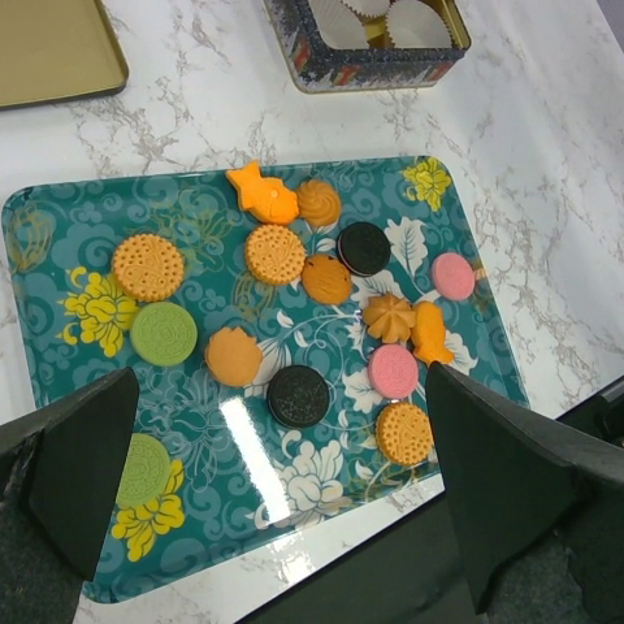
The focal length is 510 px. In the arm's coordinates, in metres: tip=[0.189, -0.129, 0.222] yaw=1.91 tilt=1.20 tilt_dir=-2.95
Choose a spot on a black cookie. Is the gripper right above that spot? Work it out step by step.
Black cookie: pixel (298, 390)
Where the gripper would land: (171, 429)
Offset right in the picture ≈ 0.085 m
Offset up in the picture ≈ 0.028 m
Picture right, in the arm's axes = (cos(yaw), sin(yaw)) = (cos(1.91), sin(1.91)) = (-0.333, 0.943)
Picture up, in the arm's axes = (-sin(yaw), cos(yaw)) = (-0.943, -0.333)
Move = offset right × picture right + offset up × picture up = 0.085 × (-0.333, 0.943) + 0.028 × (-0.943, -0.333) = (-0.055, 0.071) m
New position = tip + move = (0.189, -0.129) + (-0.055, 0.071) = (0.134, -0.058) m
Distance to move = √((-0.055)² + 0.071²) = 0.090 m
Lined up (within 0.02 m)? 0.090 ≥ 0.02, so no
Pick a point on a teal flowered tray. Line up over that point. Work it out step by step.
Teal flowered tray: pixel (252, 480)
Where the gripper would land: (171, 429)
Offset right in the picture ≈ 0.057 m
Offset up in the picture ≈ -0.033 m
Picture right, in the arm's axes = (cos(yaw), sin(yaw)) = (cos(1.91), sin(1.91)) = (-0.333, 0.943)
Picture up, in the arm's axes = (-sin(yaw), cos(yaw)) = (-0.943, -0.333)
Move = offset right × picture right + offset up × picture up = 0.057 × (-0.333, 0.943) + (-0.033) × (-0.943, -0.333) = (0.012, 0.065) m
New position = tip + move = (0.189, -0.129) + (0.012, 0.065) = (0.201, -0.064) m
Distance to move = √(0.012² + 0.065²) = 0.066 m
Lined up before moving (within 0.02 m)? 0.066 ≥ 0.02, so no
